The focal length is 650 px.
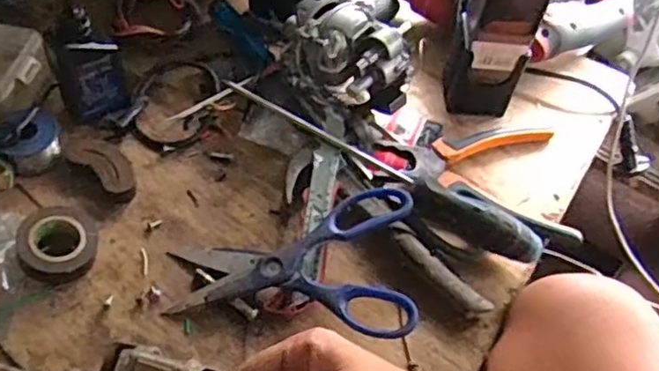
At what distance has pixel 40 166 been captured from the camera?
0.565 meters

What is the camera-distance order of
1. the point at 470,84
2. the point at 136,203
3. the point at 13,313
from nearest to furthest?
1. the point at 13,313
2. the point at 136,203
3. the point at 470,84

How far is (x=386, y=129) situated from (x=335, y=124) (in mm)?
60

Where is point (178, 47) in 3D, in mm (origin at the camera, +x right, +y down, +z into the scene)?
(-158, -144, 670)

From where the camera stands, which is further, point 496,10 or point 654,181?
point 654,181

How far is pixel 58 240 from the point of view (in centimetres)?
51.6

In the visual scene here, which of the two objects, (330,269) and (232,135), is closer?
(330,269)

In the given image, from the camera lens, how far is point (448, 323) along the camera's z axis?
1.705 ft

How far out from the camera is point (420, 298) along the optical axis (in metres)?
0.529

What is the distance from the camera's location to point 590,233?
83.3cm

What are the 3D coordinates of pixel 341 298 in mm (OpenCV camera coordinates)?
(8, 84, 488)

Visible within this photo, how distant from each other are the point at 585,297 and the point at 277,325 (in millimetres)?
223

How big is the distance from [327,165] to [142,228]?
16.6 centimetres

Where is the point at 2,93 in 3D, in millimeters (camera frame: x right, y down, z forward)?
(-284, -80, 550)

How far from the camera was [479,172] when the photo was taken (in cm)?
61.7

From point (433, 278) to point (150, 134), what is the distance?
28.7 centimetres

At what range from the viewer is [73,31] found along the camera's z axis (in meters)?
0.538

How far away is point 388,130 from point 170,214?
221 mm

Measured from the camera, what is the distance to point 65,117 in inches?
24.15

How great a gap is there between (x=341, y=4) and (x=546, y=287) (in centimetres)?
31.1

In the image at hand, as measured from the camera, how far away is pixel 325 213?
0.543 m

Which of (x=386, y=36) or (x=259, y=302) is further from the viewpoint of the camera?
(x=386, y=36)

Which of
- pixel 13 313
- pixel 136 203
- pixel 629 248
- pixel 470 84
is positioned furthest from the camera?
pixel 629 248
